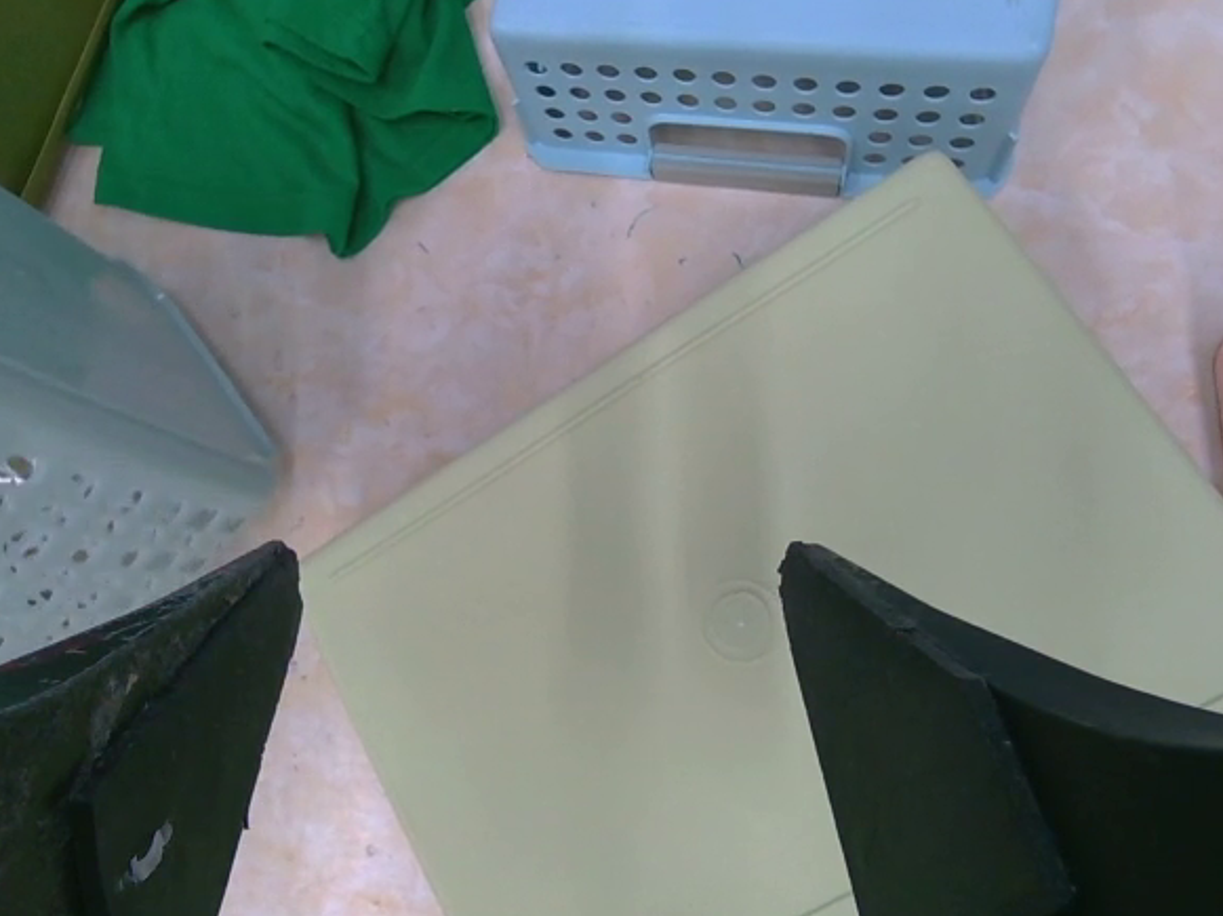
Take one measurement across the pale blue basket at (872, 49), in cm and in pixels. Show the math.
Physical size ≈ 18.6 cm
Edge pixels: (506, 65), (1040, 65)
Size in the image = 1040 - 506 = 534 px
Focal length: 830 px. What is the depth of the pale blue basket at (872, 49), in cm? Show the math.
Depth = focal length × physical size / size in the image = 830 × 18.6 / 534 = 28.9 cm
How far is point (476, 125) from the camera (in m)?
0.386
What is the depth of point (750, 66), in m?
0.287
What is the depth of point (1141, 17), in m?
0.325
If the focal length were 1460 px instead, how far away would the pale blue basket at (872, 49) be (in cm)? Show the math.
Depth = focal length × physical size / size in the image = 1460 × 18.6 / 534 = 50.9 cm
